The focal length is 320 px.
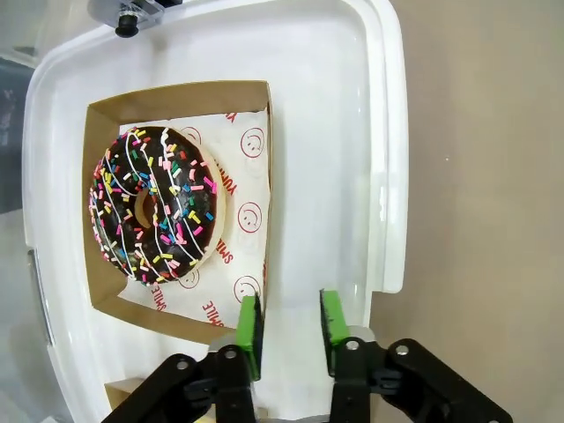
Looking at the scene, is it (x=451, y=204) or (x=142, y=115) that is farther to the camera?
(x=142, y=115)

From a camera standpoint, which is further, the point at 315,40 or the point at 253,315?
the point at 315,40

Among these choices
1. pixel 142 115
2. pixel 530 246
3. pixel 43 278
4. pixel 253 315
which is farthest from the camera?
pixel 43 278

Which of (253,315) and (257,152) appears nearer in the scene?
(253,315)

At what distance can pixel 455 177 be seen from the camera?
16.3 cm

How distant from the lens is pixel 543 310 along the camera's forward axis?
15.5 centimetres

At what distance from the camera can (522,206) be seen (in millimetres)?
154

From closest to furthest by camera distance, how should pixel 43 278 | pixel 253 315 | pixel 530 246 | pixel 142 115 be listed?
pixel 253 315 < pixel 530 246 < pixel 142 115 < pixel 43 278

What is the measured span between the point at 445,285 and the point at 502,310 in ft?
0.15

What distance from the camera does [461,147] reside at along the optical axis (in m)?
0.16

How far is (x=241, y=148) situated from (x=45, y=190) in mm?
193

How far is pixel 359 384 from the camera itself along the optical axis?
8.2 cm

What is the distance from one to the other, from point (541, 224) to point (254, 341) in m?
0.18

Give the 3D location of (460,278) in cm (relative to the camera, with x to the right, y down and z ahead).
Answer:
(10.7, 3.7, 16.8)

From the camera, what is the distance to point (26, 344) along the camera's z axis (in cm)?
21.7

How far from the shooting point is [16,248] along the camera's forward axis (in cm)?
21.6

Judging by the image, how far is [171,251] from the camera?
0.16 metres

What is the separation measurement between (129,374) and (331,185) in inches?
9.07

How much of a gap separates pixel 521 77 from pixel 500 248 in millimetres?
108

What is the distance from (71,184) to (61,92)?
8.7cm

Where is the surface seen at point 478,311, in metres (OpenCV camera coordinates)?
(0.123, 0.060, 0.167)

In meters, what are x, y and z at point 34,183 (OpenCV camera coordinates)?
(-0.221, -0.029, 0.225)

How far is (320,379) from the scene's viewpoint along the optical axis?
0.19m
